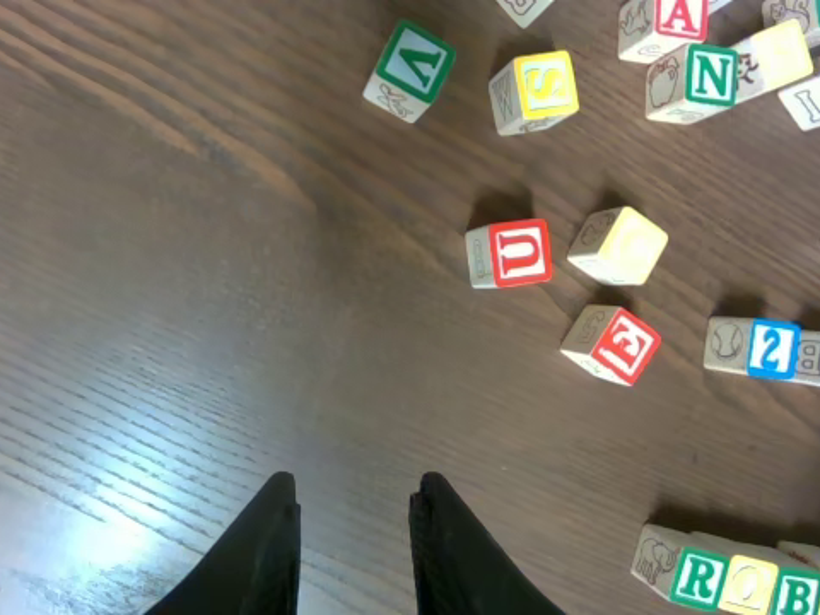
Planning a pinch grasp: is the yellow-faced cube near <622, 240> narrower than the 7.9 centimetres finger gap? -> Yes.
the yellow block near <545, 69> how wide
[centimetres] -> 2.8 centimetres, roughly.
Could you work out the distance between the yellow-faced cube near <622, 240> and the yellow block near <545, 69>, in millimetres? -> Somewhere around 91 millimetres.
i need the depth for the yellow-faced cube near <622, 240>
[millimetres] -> 272 millimetres.
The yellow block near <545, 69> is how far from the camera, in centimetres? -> Roughly 26.4 centimetres from the viewpoint.
